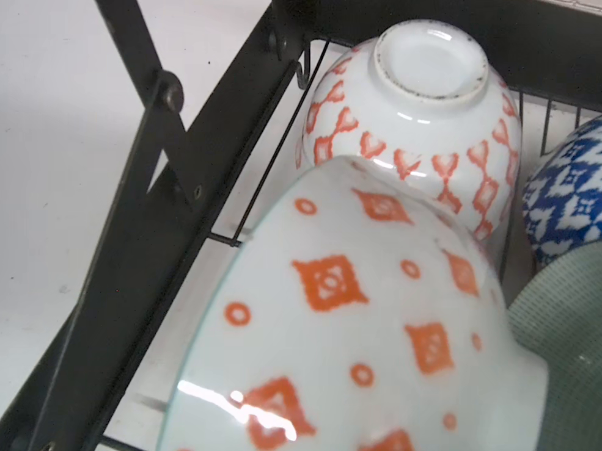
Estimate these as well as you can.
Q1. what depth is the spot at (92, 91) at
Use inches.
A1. I'd estimate 11.4 in.

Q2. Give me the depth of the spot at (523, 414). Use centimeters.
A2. Close to 7.3 cm.

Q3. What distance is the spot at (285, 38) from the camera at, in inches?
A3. Approximately 9.0 in.

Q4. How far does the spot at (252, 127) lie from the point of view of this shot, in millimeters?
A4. The spot at (252, 127) sits about 218 mm away.

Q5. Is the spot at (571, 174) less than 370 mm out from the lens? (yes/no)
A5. yes

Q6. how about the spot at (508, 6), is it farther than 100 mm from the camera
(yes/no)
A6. yes

